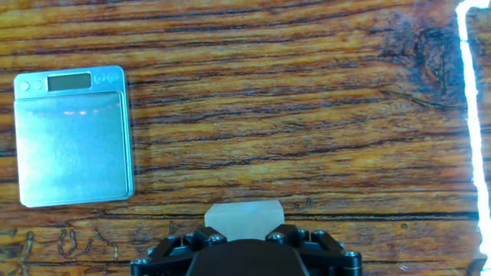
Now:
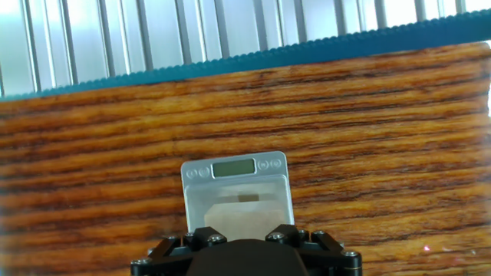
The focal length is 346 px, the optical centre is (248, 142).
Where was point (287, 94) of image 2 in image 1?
[133, 11]
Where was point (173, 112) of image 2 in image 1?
[15, 26]
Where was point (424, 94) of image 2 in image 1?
[272, 16]
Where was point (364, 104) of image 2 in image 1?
[211, 24]
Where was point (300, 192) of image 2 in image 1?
[143, 112]
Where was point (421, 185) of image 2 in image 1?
[267, 109]
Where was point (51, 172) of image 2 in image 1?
out of view
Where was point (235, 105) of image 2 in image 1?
[79, 20]
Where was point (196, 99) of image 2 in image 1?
[39, 13]
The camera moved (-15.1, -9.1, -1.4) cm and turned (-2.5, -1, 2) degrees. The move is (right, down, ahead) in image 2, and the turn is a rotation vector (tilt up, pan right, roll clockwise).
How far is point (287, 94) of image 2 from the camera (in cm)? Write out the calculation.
Same point in image 1: (133, 11)
Lens distortion: small
Corrected for the turn = (133, 11) rotated by (2.5, 1, -2) degrees = (133, -2)
Disparity in x = 133 - 287 = -154 px
Pixels from centre = 133 - 248 = -115 px
Depth = (focal length * move right - pixels from centre * move ahead) / disparity = (346 * (-15.1) - (-115) * (-1.4)) / (-154) = (-5224.6 - 161) / (-154) = -5385.6 / (-154) = 35.0 cm
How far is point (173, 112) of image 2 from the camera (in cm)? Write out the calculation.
Same point in image 1: (15, 26)
Lens distortion: small
Corrected for the turn = (15, 26) rotated by (2.5, 1, -2) degrees = (16, 19)
Disparity in x = 16 - 173 = -157 px
Pixels from centre = 16 - 248 = -232 px
Depth = (focal length * move right - pixels from centre * move ahead) / disparity = (346 * (-15.1) - (-232) * (-1.4)) / (-157) = (-5224.6 - 324.8) / (-157) = -5549.4 / (-157) = 35.3 cm
